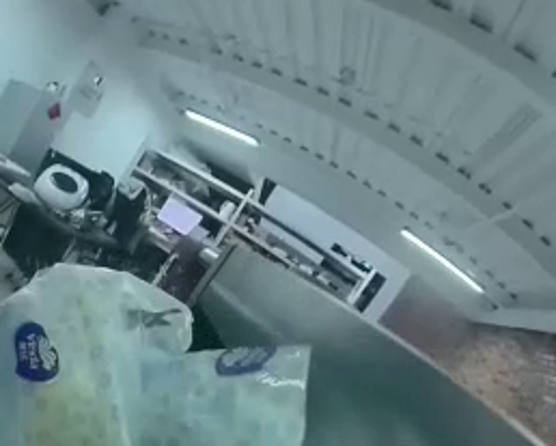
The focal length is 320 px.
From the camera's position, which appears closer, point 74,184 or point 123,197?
point 74,184

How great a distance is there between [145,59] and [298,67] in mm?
1905

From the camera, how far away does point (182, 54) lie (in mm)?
3389

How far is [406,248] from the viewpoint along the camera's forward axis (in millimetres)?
4101

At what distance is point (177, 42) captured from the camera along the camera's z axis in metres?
3.41

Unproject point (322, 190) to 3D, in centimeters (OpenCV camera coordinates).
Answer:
(52.7, -38.5, 419.7)

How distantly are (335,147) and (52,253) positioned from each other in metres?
3.05

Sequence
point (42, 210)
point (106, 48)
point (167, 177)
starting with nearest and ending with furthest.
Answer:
point (42, 210)
point (106, 48)
point (167, 177)

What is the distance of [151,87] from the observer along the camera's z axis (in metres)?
3.92

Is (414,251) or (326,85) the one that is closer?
(326,85)

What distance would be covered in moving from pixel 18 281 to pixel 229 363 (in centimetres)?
265.5

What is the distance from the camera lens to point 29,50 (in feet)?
8.27

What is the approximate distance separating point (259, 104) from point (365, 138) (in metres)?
1.29

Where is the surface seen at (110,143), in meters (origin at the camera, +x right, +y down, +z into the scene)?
(-1.942, -1.076, 3.704)

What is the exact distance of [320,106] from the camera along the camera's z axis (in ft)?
10.30

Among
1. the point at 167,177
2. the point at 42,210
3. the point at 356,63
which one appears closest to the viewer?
the point at 42,210

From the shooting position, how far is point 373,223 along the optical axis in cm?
414.9

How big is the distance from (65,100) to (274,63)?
2.12 metres

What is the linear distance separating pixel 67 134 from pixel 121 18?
4.722ft

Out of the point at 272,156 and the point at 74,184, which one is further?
the point at 272,156

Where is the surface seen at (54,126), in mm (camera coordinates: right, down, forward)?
(-2024, -1073, 2691)

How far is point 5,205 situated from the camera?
7.056ft

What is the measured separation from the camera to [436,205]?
11.737 ft
